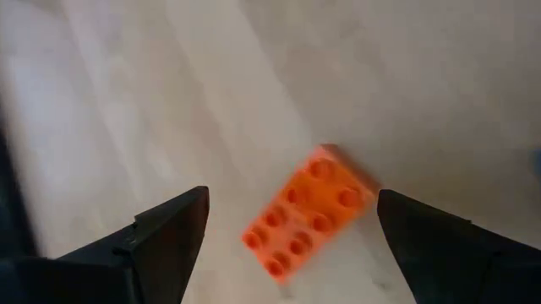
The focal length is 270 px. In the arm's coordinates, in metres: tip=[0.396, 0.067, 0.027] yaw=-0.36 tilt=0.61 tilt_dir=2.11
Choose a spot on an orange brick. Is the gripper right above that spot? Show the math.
Orange brick: at (310, 209)
Going straight down, the gripper lands at: (313, 197)
Gap right in the image ≈ -0.001 m
Gap up in the image ≈ -0.006 m
Image right, in the arm's axes = (cos(yaw), sin(yaw)) = (cos(-0.36), sin(-0.36)) = (0.936, -0.352)
Image up, in the arm's axes = (-sin(yaw), cos(yaw)) = (0.352, 0.936)
Move = gap right · image right + gap up · image up = -0.001 · (0.936, -0.352) + (-0.006) · (0.352, 0.936) = (-0.003, -0.005) m
Target = tip + move = (0.396, 0.067) + (-0.003, -0.005) = (0.393, 0.062) m
Length of the move = √((-0.003)² + (-0.005)²) = 0.006 m
Lined up (within 0.02 m)? 0.006 < 0.02, so yes
